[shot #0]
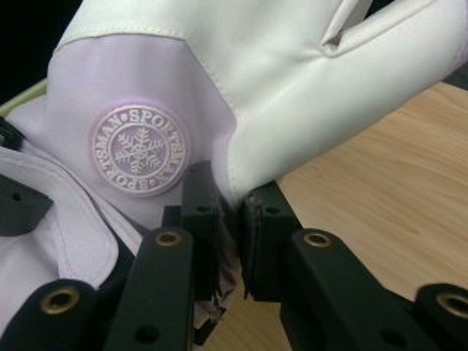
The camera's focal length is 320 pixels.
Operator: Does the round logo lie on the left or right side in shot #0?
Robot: Left
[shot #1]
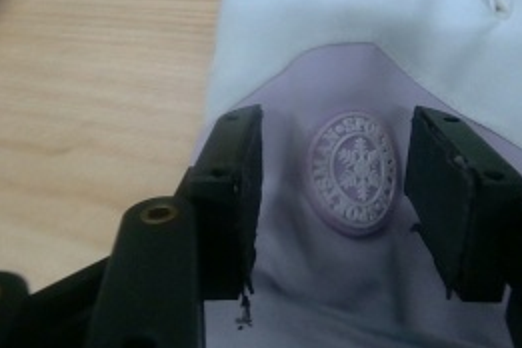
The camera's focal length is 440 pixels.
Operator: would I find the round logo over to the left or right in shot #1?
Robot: Right
